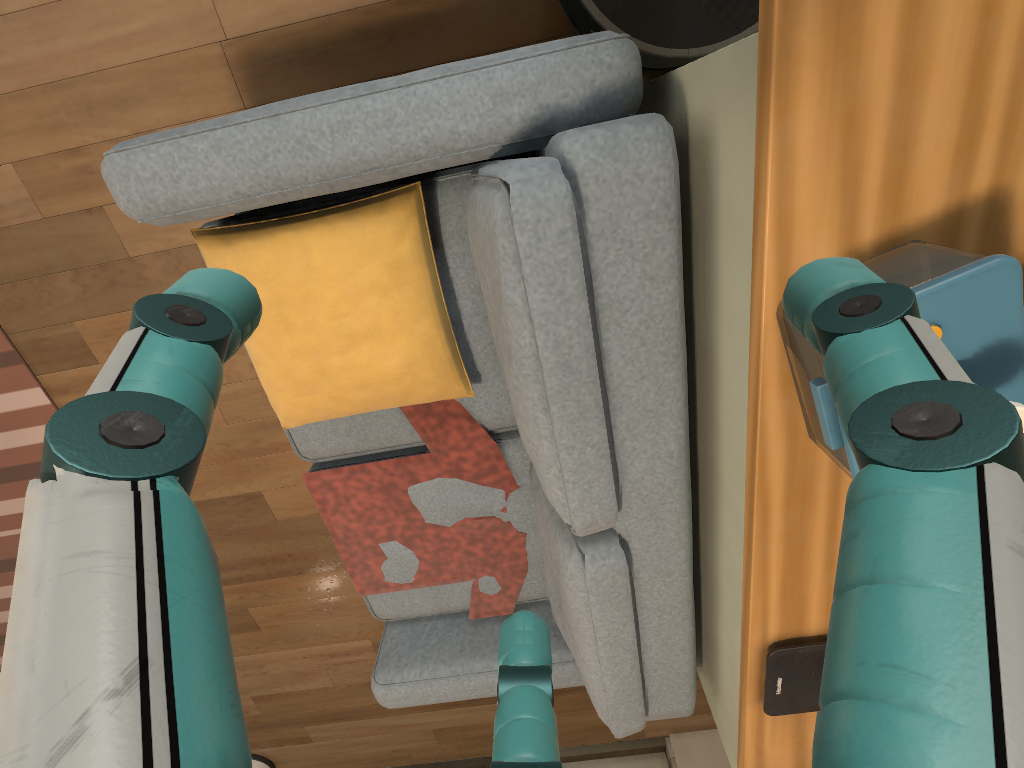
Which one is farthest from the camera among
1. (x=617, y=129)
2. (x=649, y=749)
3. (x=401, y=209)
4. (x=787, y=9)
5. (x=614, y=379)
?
(x=649, y=749)

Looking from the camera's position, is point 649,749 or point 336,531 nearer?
point 336,531

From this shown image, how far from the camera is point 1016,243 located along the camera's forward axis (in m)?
0.47

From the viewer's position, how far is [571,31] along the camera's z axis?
3.719ft

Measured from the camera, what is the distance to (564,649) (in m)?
1.27

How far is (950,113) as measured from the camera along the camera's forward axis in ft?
1.39

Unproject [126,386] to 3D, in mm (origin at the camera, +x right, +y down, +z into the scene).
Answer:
(-60, 0, 75)

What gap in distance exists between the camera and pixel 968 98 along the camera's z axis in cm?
41.8

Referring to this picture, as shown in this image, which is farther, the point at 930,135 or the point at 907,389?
the point at 930,135

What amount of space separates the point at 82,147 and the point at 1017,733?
1.77 meters

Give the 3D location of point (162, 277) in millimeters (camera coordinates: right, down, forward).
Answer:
(-1004, -306, 1386)

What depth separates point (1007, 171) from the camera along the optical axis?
17.48 inches

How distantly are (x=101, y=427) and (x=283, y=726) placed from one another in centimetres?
304.5

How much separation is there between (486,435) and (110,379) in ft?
3.43

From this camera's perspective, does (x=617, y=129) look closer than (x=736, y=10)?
Yes

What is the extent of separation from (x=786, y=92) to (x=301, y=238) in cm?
71.1

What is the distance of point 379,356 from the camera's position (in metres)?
0.88

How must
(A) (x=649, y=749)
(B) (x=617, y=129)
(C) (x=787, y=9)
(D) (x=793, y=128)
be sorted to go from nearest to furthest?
(C) (x=787, y=9)
(D) (x=793, y=128)
(B) (x=617, y=129)
(A) (x=649, y=749)

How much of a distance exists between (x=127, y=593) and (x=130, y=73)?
161.7cm

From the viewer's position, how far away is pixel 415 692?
127.9 cm

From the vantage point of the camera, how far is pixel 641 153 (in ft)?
1.85

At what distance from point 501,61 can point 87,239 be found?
4.407 ft

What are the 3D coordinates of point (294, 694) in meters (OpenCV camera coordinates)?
(-1.018, 1.453, 2.258)
